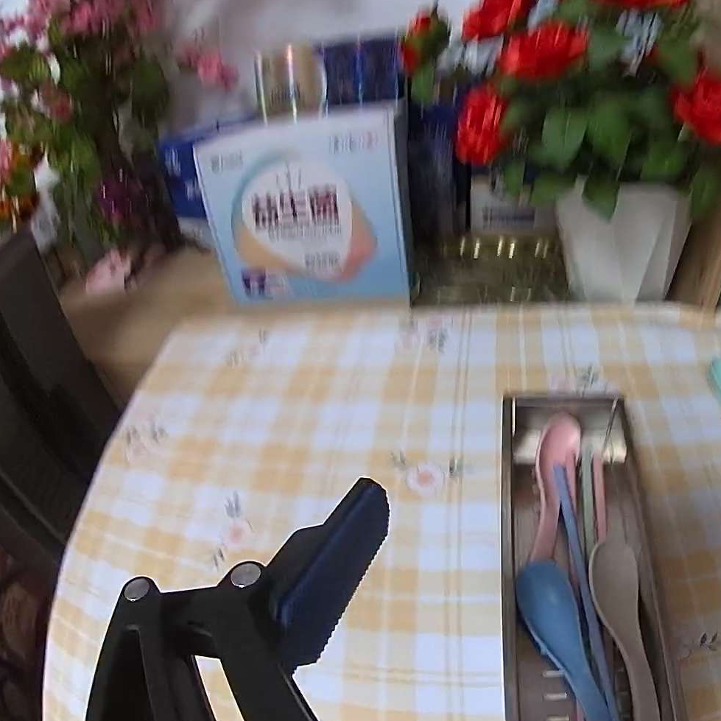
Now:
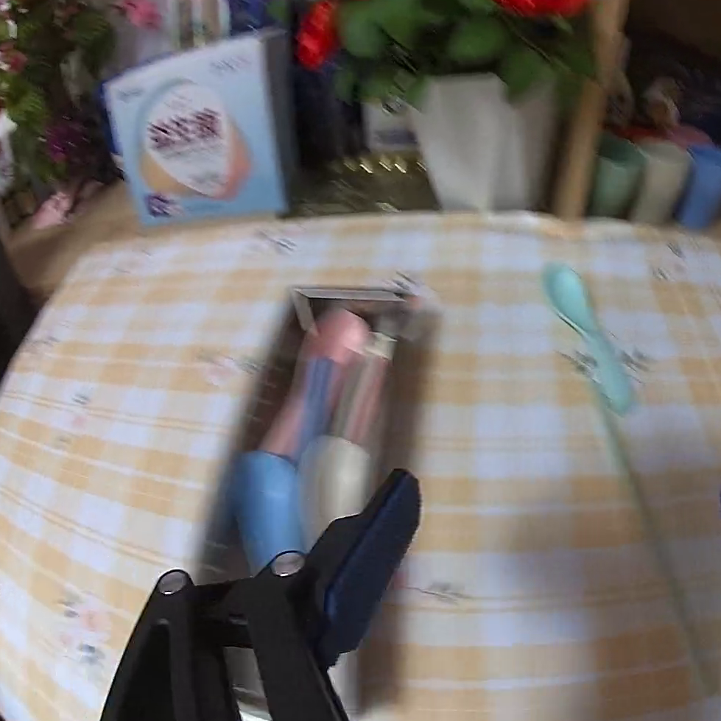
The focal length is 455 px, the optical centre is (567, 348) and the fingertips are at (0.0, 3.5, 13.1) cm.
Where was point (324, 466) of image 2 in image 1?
[597, 567]
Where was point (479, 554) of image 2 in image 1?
out of view
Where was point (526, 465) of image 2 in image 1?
out of view
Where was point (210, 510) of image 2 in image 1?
[502, 625]
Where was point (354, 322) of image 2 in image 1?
[574, 427]
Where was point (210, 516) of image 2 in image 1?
[503, 631]
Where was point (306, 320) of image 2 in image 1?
[513, 425]
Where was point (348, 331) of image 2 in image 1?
[572, 436]
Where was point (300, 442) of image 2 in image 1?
[568, 549]
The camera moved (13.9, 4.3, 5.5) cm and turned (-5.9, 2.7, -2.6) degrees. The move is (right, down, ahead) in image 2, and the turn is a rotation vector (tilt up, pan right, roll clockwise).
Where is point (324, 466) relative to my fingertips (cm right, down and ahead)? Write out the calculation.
Match in image 1: (597, 567)
Lens distortion: too large to triangulate
Estimated depth ≈ 22.2 cm
Right of the camera ≈ -13.6 cm
Down from the camera ≈ 6.6 cm
Offset = (right, down, depth) - fingertips = (-13.6, 6.6, 22.2) - (0.0, 3.5, 13.1) = (-13.6, 3.1, 9.1) cm
Between the fingers? no
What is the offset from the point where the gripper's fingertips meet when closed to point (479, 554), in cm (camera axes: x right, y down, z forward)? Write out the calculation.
Match in image 1: out of view, so can't triangulate
Estimated depth ≈ 23.2 cm
Right of the camera ≈ -4.9 cm
Down from the camera ≈ 11.5 cm
Offset = (right, down, depth) - fingertips = (-4.9, 11.5, 23.2) - (0.0, 3.5, 13.1) = (-4.9, 8.0, 10.1) cm
Between the fingers? no
